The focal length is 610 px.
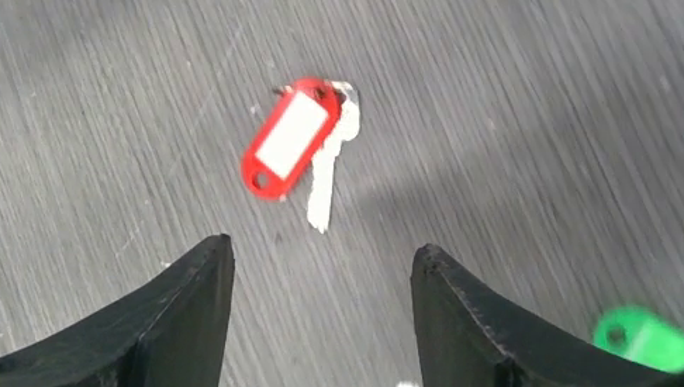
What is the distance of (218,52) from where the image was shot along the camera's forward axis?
0.227 m

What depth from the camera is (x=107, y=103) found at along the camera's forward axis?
0.242m

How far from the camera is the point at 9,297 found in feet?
0.859

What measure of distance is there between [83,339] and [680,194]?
0.570 ft

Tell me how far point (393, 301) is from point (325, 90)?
78mm

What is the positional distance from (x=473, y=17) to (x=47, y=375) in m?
0.172

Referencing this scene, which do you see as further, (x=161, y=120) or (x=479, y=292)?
(x=161, y=120)

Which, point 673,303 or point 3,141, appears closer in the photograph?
point 673,303

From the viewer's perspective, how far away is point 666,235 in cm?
18.8

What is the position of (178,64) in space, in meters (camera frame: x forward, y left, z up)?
(0.232, 0.063, 0.050)

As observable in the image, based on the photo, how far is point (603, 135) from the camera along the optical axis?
0.629 ft

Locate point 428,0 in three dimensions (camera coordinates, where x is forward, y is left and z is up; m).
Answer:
(0.205, -0.029, 0.065)

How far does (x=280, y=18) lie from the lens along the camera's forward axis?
220mm

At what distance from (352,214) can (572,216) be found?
0.239ft

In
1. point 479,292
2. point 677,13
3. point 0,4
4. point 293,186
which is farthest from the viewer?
point 0,4

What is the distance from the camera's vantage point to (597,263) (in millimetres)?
194

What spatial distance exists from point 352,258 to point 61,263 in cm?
12.7

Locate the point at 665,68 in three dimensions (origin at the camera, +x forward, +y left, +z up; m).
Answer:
(0.186, -0.099, 0.038)

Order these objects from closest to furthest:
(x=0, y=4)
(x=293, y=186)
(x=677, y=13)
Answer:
(x=677, y=13) < (x=293, y=186) < (x=0, y=4)

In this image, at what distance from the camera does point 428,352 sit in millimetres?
123

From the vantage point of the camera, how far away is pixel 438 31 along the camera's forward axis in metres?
0.204

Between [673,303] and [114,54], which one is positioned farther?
[114,54]

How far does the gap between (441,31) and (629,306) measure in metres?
0.107
